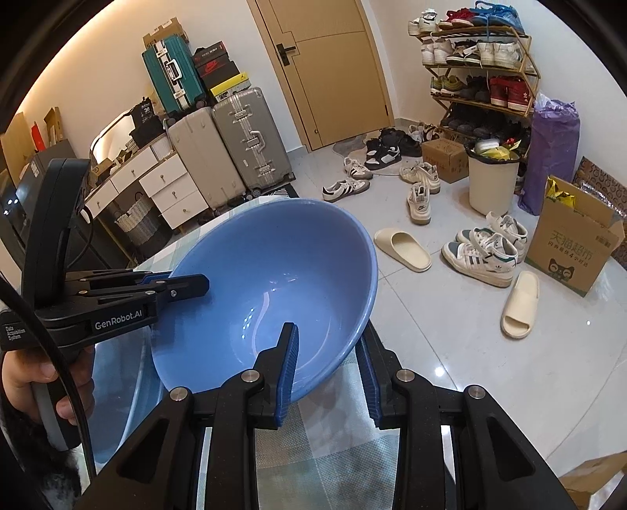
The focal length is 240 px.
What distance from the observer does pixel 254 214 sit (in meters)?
0.22

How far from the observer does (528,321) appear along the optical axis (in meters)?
0.56

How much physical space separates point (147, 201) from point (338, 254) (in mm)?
2140

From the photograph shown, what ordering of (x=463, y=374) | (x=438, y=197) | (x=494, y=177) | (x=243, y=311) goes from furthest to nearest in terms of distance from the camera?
(x=438, y=197)
(x=494, y=177)
(x=463, y=374)
(x=243, y=311)

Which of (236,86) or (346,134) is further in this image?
(346,134)

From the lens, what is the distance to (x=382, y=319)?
796mm

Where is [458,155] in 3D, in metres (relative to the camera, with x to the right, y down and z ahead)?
(0.754, -0.661, 1.111)

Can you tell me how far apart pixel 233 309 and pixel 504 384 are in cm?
73.4

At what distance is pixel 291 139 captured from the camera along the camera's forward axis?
81.90 inches

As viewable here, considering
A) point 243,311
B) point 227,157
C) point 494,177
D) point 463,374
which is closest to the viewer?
point 243,311

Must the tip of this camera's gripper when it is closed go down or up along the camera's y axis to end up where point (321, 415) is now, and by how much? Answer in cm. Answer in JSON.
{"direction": "down", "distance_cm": 9.8}

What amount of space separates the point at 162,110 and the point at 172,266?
167.0 centimetres

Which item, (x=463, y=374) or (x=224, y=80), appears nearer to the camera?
(x=463, y=374)

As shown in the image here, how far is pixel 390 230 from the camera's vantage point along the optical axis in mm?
989

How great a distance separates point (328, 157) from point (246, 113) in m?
0.85

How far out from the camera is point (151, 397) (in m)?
0.14

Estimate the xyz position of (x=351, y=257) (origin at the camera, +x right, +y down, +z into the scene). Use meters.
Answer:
(0.019, -0.010, 0.178)

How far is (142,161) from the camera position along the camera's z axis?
1233 millimetres

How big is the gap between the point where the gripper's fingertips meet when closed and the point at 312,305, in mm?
84

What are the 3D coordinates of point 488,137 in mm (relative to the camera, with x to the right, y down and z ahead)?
(941, -778, 1003)

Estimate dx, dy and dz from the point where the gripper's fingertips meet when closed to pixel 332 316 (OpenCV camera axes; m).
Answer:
(0.004, 0.000, 0.065)

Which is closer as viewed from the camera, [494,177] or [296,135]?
[494,177]

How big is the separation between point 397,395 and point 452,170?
1439mm

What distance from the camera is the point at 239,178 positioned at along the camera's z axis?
1.64 metres

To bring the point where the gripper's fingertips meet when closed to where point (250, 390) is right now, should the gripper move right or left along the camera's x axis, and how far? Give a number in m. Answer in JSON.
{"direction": "left", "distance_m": 0.027}

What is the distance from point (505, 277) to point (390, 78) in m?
2.31

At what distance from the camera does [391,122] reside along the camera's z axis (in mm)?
2201
